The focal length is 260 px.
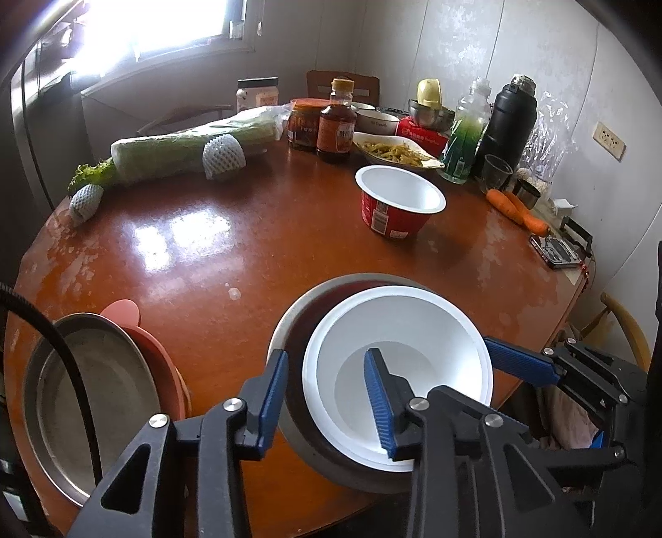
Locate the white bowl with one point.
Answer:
[397, 369]

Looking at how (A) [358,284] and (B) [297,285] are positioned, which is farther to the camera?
(B) [297,285]

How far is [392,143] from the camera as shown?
0.495 metres

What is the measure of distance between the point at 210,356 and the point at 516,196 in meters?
0.642

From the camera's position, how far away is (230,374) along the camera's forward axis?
0.163 metres

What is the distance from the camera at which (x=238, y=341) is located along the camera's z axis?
18.2 centimetres

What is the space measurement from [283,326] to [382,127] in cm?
54.8

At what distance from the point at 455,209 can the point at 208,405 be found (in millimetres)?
414

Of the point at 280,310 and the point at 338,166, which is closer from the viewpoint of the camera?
the point at 280,310

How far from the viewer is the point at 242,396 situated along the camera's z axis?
81mm

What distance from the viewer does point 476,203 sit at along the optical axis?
409 millimetres

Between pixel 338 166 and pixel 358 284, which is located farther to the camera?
pixel 338 166

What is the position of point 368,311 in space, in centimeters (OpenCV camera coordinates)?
(2.2, 2.5, 15.0)

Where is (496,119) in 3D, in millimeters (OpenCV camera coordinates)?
(349, -327, 389)

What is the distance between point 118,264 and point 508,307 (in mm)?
452

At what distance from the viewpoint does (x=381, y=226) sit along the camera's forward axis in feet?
0.924

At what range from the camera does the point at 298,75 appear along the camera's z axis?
110.4cm

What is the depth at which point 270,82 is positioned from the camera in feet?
1.459
